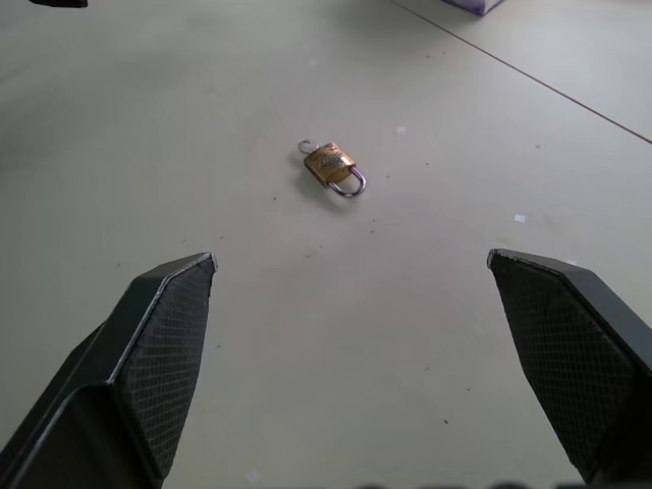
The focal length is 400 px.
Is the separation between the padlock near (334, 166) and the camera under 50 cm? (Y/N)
Y
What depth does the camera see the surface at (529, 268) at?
About 8.4 cm
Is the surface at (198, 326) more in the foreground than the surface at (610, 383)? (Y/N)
N
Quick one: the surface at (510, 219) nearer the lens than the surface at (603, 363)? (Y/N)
N
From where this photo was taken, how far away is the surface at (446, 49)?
About 31.3 cm
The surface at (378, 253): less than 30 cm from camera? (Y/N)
Y
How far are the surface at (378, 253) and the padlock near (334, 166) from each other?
About 6.4 cm
